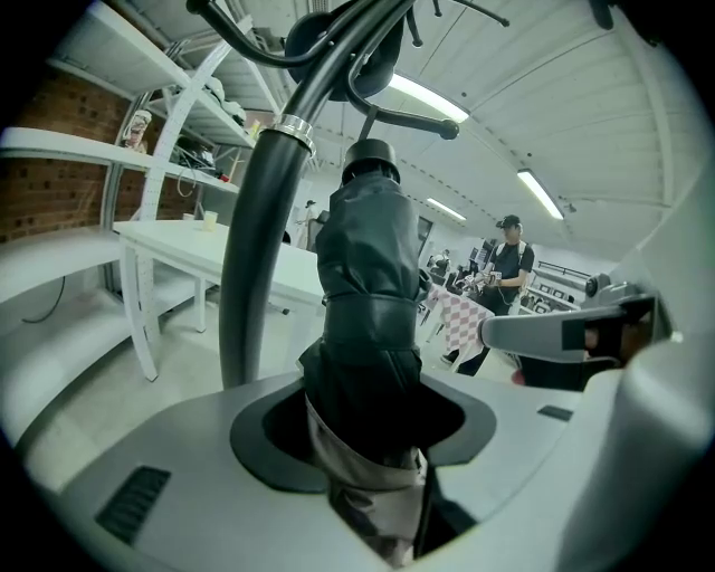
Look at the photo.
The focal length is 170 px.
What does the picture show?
A fisheye view shows a folded black umbrella upright in front of a dark curved stand, with a white-walled workroom behind it.
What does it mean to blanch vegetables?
Boil them briefly, then cool them in ice water.
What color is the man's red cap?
The cap is black, not red.
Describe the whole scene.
A folded dark umbrella stands close to the camera beside a black pole with curved hooks. White shelves and a white table are on the left against a brick wall, while a person in dark clothes stands near a table with a checkered cloth on the right. Long bright lights run along the pale ceiling.
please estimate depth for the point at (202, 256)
That's 1.1 feet.
